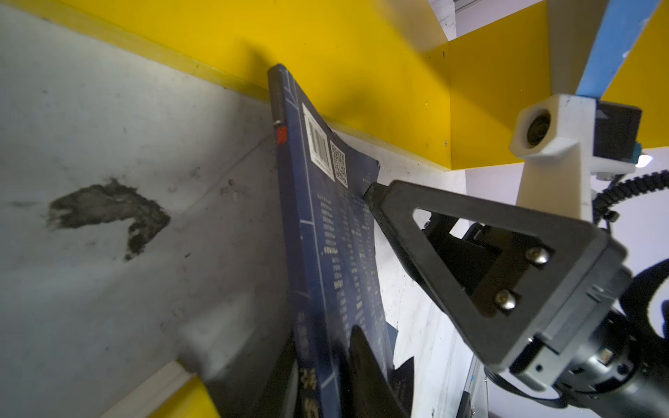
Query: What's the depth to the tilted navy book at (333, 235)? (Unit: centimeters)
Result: roughly 10.6 centimeters
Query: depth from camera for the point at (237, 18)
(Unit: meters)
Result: roughly 0.104 meters
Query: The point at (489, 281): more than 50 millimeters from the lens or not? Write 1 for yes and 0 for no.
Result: 1
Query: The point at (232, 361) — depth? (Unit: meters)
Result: roughly 0.117 meters
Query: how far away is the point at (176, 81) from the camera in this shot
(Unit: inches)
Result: roughly 3.8 inches
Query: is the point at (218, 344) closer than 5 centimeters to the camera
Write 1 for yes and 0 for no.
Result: 0
